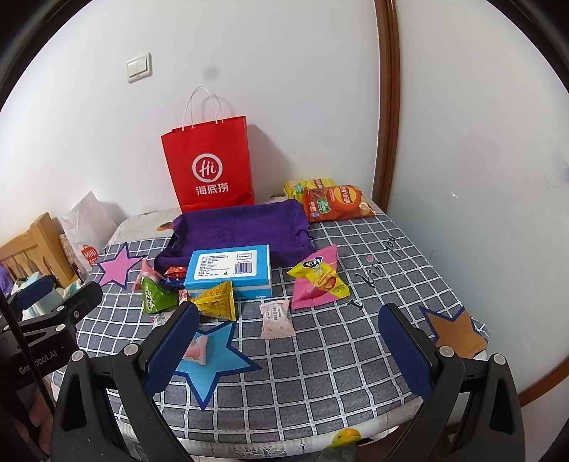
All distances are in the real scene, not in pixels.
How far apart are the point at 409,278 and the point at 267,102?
23.90 inches

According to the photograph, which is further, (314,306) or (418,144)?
(418,144)

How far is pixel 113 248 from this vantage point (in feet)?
1.660

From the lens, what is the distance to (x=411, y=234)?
2.216 ft

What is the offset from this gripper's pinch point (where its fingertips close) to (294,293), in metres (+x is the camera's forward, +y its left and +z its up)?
(0.259, -0.009, -0.056)

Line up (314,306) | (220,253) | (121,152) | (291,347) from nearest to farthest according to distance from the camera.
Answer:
(291,347), (314,306), (220,253), (121,152)

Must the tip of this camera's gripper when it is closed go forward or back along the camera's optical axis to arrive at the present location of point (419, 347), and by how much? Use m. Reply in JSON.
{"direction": "back", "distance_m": 0.062}

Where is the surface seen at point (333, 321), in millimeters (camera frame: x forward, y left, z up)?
(346, -75, -134)

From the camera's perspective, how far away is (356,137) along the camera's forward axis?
26.41 inches

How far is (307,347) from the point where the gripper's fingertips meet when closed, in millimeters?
218

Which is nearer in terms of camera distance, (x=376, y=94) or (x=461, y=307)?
(x=461, y=307)

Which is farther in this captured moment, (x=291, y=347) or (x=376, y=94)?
(x=376, y=94)

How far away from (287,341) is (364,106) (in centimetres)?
72.6

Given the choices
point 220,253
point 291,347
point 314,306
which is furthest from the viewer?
point 220,253

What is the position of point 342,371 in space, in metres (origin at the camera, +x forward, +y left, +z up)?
(0.271, -0.078, -0.189)

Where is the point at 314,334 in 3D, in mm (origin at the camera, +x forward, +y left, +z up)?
(324, -41, -146)

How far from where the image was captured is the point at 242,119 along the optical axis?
1.562 ft

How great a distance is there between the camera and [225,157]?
0.525m

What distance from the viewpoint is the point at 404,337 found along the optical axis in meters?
0.078

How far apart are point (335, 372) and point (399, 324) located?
24.0cm

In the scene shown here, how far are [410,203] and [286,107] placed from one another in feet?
1.674

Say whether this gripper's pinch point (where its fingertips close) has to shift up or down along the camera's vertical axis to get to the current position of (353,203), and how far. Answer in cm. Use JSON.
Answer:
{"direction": "up", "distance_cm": 14.1}

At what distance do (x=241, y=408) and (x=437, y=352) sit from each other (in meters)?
0.276

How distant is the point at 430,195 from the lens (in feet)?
1.790

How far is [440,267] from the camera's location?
54.3 centimetres

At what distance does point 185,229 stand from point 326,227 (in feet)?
1.248

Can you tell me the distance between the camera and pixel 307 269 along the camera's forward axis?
38.9 centimetres
